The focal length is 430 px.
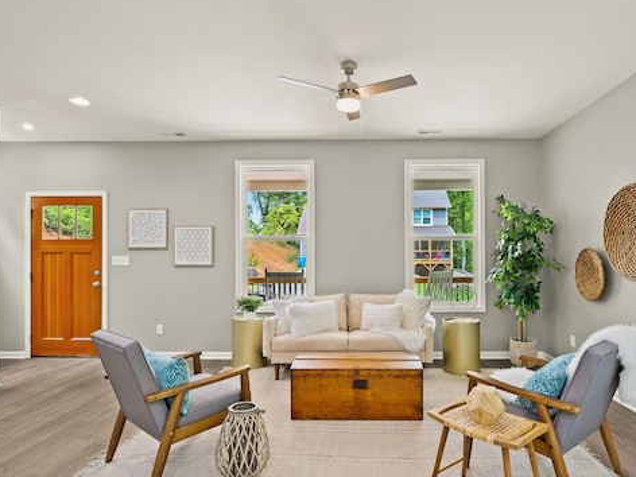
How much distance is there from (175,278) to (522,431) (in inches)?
185

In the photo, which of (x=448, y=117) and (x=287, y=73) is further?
(x=448, y=117)

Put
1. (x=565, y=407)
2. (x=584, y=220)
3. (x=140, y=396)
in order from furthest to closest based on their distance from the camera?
(x=584, y=220)
(x=140, y=396)
(x=565, y=407)

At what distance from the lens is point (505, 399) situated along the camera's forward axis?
235cm

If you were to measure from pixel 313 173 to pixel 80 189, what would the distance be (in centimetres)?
301

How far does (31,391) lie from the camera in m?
4.39

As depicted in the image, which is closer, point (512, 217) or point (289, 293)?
point (512, 217)

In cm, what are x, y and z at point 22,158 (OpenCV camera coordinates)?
(-376, -101, 599)

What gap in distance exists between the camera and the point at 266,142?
5.70 metres

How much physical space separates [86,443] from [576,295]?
4590 millimetres

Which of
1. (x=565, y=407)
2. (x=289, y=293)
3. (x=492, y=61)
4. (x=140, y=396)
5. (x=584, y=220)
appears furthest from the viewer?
(x=289, y=293)

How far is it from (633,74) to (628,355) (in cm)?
260

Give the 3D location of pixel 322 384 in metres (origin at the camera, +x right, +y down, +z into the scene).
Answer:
(0.04, 1.14, 3.32)

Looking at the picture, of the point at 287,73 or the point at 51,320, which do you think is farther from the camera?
the point at 51,320

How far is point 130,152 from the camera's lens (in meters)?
5.87

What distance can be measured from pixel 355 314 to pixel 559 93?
3078 mm

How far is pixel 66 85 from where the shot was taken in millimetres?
4098

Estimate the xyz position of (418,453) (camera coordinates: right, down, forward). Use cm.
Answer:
(66, 140, 270)

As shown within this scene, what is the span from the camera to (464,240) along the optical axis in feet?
17.8

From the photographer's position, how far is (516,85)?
3706 mm

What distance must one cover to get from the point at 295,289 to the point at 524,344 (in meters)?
2.86

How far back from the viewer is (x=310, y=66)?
3482mm

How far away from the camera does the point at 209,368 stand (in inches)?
200
